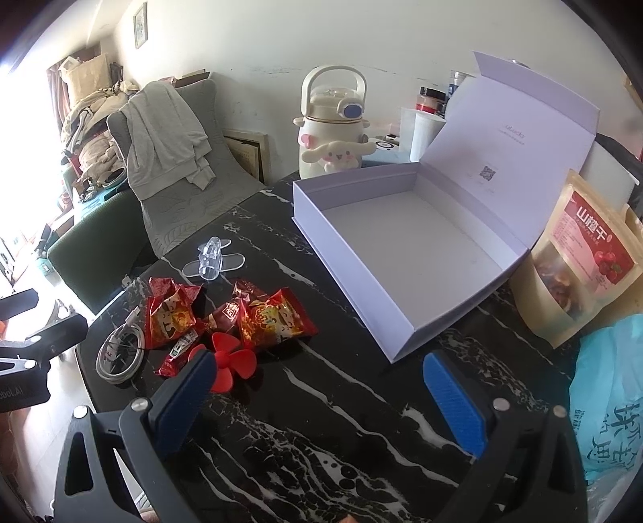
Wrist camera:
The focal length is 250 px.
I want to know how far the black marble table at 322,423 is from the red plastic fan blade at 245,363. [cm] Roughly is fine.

8 centimetres

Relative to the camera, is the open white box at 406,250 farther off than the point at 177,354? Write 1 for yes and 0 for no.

1

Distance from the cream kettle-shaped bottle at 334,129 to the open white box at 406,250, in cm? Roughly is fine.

18 centimetres

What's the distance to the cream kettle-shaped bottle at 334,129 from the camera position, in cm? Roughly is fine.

28 centimetres

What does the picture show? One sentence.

An open gripper is over a dark marble-patterned table with an empty open box, shiny red snack packets and other household items in a lived-in room.

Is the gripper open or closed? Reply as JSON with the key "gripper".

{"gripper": "open"}

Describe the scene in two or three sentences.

A black marble-patterned table holds an open pale lilac box, red snack packets, a coiled cable and a cream bottle with a handle. Packaged food and a light blue bag sit on the right, and black gripper parts with blue pads reach in from the bottom. Behind the table are a grey chair with a cloth draped over it and a pile of clothes near a bright window.

